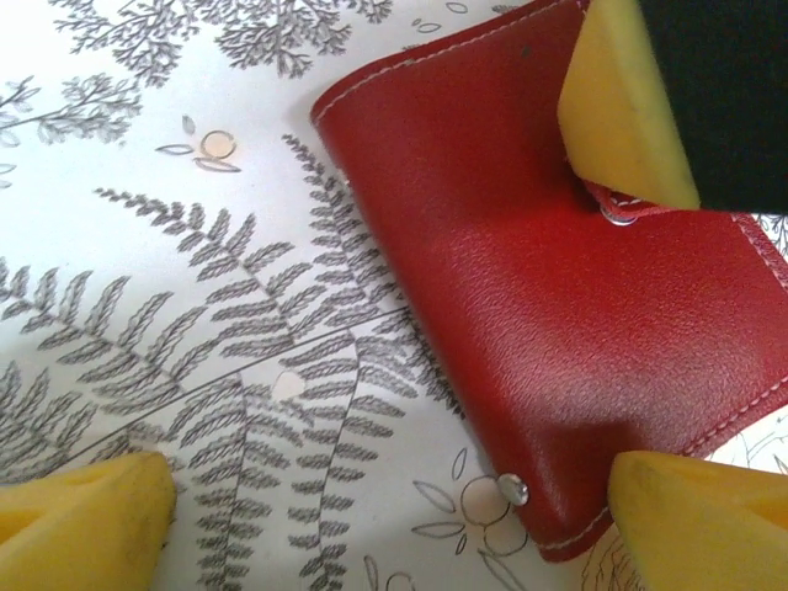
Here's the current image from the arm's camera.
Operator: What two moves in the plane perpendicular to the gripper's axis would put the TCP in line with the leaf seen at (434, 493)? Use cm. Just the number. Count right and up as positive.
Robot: (0.6, -1.0)
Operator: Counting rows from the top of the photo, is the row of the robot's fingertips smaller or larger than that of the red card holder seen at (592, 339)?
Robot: larger
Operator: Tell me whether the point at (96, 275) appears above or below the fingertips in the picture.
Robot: above
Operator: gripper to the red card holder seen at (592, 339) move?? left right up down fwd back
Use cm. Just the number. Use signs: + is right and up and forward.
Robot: (3.8, 2.1, 1.6)
